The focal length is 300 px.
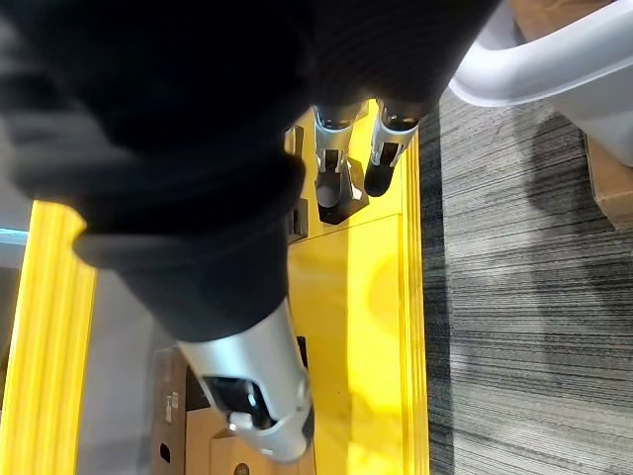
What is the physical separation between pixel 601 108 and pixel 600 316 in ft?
1.229

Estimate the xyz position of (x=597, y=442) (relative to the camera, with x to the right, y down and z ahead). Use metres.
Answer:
(0.420, 0.279, 0.413)

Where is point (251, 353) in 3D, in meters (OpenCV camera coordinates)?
(-0.013, 0.025, 0.073)

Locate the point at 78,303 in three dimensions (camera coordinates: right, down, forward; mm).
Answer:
(-216, 51, 284)

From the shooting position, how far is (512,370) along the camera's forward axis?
51.5cm

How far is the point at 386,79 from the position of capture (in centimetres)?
6.6

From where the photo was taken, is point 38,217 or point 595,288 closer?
point 38,217

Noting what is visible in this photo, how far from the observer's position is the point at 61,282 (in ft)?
0.898

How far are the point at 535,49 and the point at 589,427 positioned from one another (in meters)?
0.544

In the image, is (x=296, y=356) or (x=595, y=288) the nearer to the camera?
(x=296, y=356)

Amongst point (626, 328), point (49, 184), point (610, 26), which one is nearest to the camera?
point (49, 184)

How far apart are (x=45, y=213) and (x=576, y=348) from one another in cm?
69.2

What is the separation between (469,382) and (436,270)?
0.225 meters

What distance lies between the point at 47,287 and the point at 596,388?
2.276ft

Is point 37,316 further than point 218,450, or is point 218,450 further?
point 218,450

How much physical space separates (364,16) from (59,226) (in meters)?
0.317

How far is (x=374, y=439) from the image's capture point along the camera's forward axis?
502mm

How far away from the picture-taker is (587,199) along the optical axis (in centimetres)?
46.1

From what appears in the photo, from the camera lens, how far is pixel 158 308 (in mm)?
63

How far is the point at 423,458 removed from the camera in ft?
1.577

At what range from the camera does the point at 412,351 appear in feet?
1.616

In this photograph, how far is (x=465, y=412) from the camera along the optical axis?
56.7 cm

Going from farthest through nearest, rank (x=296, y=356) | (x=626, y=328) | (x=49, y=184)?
1. (x=626, y=328)
2. (x=296, y=356)
3. (x=49, y=184)
